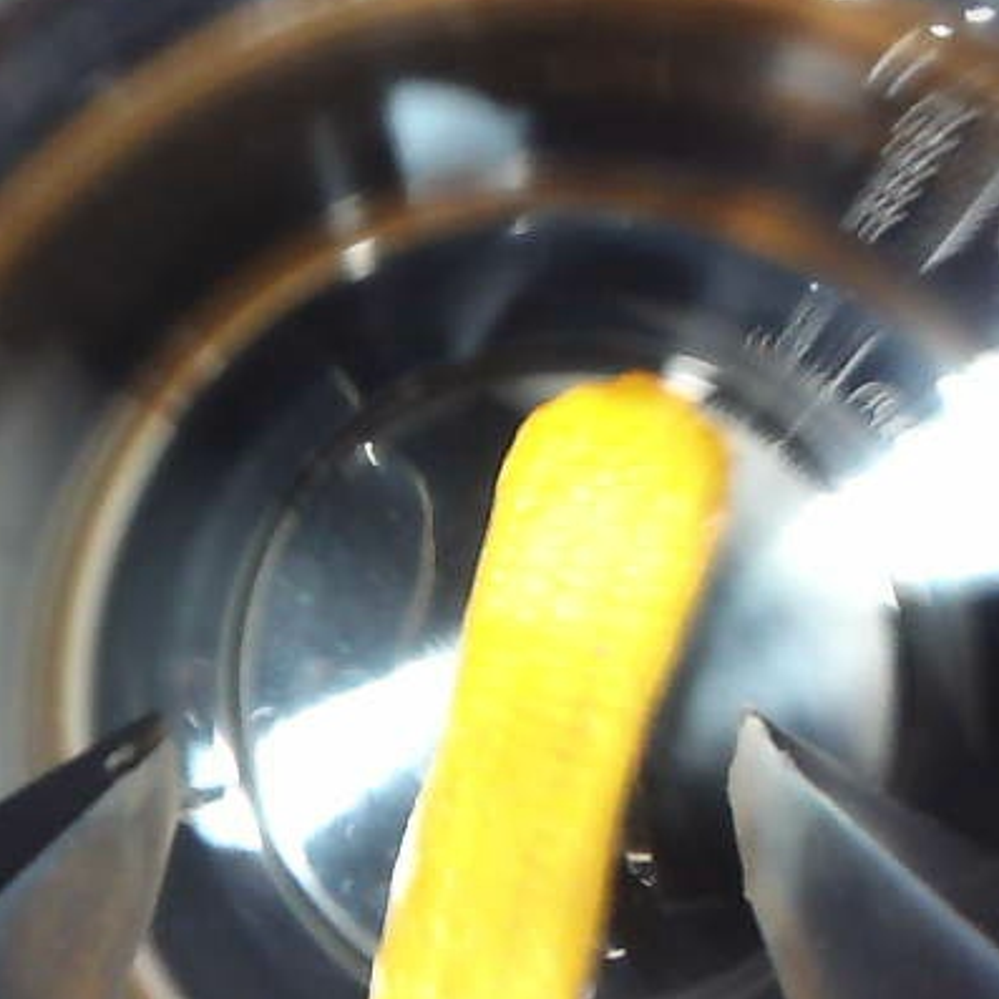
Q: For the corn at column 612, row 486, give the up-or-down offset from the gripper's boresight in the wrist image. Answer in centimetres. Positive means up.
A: 1.5
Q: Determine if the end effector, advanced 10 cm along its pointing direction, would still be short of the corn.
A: no
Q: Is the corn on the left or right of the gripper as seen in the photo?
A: right
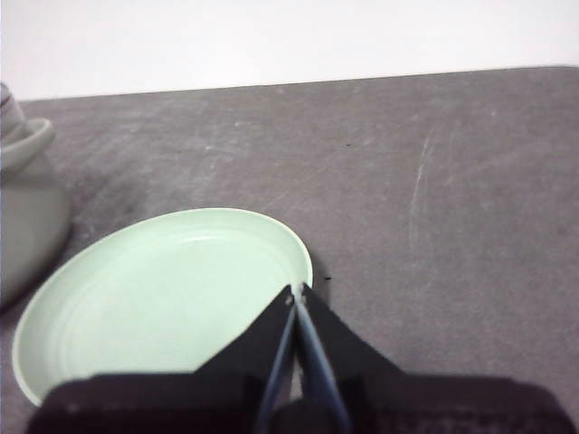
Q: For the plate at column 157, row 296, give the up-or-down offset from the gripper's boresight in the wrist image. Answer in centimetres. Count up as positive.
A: -9.8
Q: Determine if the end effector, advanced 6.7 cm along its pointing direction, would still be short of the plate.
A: yes
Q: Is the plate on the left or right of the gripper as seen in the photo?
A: left
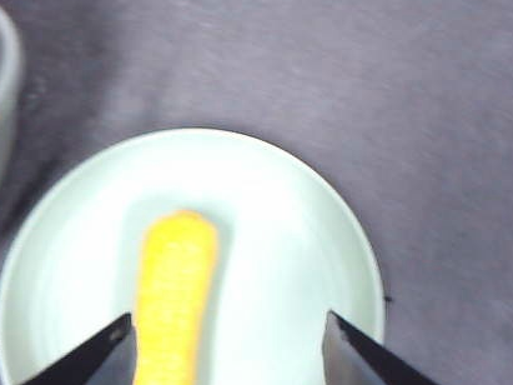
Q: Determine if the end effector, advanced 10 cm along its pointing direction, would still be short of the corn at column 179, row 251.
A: yes
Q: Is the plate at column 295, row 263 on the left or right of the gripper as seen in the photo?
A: right
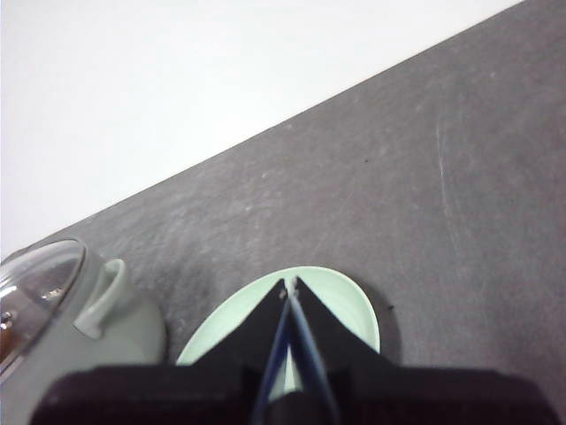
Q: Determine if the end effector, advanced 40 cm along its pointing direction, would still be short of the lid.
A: no
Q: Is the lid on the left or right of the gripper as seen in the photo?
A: left
